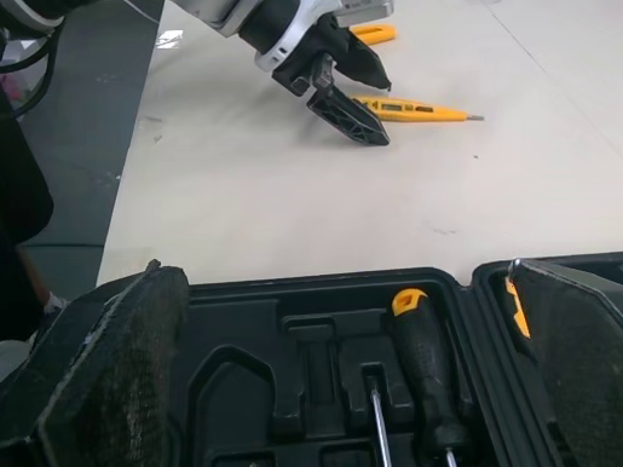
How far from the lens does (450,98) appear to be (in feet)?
1.336

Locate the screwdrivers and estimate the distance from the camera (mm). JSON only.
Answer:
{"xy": [416, 385], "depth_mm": 219}

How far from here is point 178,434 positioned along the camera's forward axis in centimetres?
20.6

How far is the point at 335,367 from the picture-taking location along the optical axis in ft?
0.763

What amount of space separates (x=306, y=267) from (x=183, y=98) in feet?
0.725

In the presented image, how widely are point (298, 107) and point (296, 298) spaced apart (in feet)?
0.669

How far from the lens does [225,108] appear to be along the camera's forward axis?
40.4cm

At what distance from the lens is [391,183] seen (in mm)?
334

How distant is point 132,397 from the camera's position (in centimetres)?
7.0

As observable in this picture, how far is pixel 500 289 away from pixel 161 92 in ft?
1.087

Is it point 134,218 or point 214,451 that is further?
point 134,218

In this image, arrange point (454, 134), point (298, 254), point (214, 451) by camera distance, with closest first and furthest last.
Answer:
1. point (214, 451)
2. point (298, 254)
3. point (454, 134)

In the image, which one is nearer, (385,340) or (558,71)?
(385,340)

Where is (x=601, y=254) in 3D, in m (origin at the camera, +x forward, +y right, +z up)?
(0.261, 0.162, -0.012)

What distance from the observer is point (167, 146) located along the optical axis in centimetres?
37.0

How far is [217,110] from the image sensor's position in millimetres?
402

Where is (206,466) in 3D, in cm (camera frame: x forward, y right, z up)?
(20.3, -4.5, -9.9)

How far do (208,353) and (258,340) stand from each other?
0.081ft
